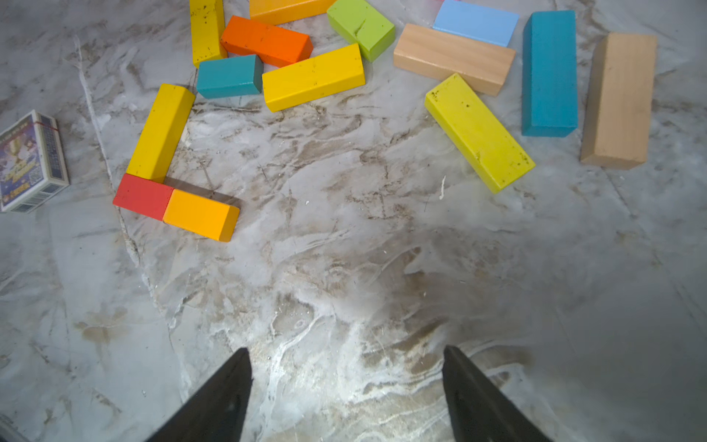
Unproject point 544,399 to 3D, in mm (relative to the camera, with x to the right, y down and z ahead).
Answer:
(126, 107, 159)

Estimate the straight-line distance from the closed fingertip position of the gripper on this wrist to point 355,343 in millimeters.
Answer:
97

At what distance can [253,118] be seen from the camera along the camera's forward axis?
23.6cm

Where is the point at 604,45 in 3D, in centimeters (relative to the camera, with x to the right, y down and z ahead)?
(18.6, -11.8, 17.9)

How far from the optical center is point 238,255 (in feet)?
0.70

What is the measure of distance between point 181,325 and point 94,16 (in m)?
0.37

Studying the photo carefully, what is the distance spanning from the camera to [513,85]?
0.649 ft

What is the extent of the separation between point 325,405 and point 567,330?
0.17 metres

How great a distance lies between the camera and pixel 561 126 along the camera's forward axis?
17.3 centimetres

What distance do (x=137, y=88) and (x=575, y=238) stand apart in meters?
0.43

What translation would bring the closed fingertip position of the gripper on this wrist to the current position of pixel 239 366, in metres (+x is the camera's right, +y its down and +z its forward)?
(-0.038, -0.004, -0.010)

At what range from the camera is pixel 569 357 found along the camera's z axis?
16.0 centimetres

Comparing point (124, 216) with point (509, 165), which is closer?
point (509, 165)

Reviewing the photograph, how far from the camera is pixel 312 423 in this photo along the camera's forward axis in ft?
0.59

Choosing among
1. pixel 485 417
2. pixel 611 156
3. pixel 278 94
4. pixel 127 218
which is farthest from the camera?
pixel 127 218

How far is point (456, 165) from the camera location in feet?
0.64

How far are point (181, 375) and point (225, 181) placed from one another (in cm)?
15.6

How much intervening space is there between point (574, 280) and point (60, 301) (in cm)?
43.9

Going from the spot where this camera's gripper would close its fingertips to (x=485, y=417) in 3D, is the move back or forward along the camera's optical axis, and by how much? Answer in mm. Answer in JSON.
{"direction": "back", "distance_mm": 28}

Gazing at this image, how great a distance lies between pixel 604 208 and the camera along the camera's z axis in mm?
172

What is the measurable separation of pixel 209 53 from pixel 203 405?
11.09 inches

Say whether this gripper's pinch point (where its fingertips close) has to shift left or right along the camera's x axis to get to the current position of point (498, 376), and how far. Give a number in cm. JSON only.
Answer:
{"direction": "right", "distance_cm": 10.0}

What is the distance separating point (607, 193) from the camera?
0.567ft

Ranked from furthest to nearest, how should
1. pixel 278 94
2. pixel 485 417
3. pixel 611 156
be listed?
1. pixel 278 94
2. pixel 611 156
3. pixel 485 417

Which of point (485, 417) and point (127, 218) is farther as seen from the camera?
point (127, 218)

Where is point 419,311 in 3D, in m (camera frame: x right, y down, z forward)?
(0.052, 0.062, 0.181)

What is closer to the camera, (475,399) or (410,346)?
(475,399)
